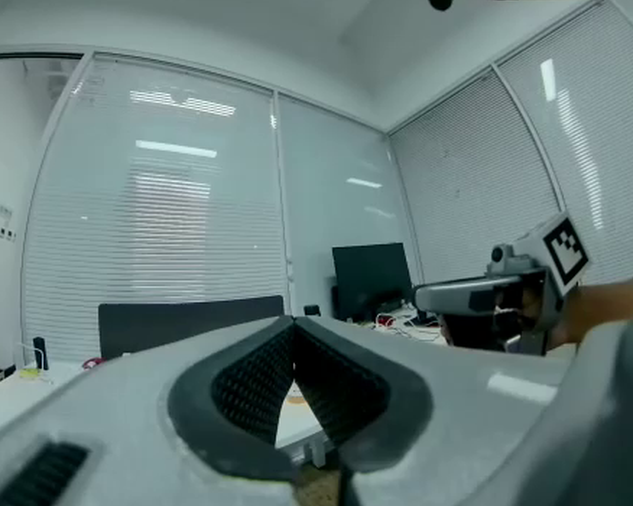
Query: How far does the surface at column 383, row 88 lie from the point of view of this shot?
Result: approximately 191.3 centimeters
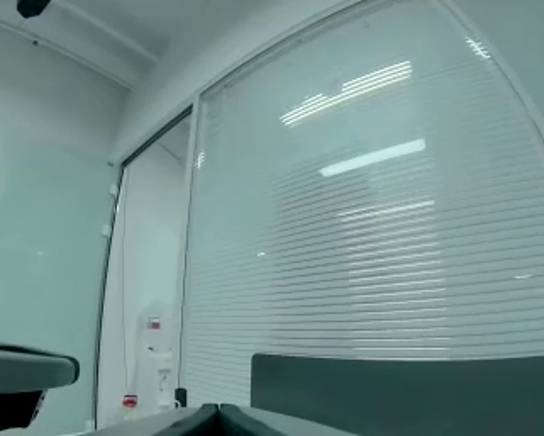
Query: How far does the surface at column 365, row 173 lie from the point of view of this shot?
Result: approximately 78.0 centimeters
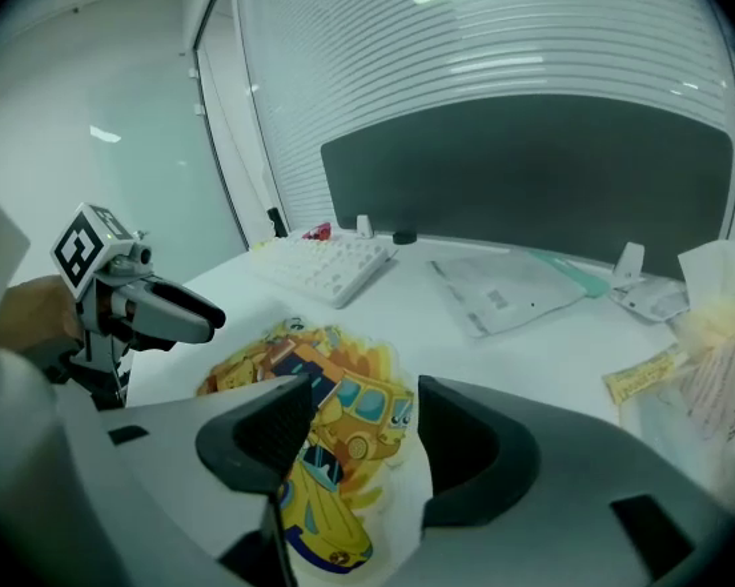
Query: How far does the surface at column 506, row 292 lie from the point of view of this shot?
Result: approximately 21.8 centimeters
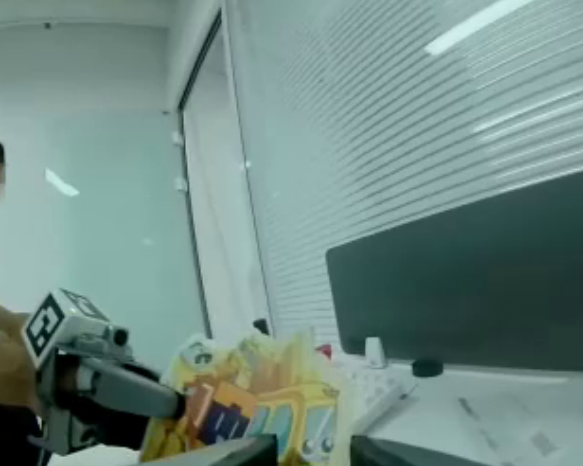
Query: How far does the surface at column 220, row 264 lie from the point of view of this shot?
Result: approximately 179.4 centimeters
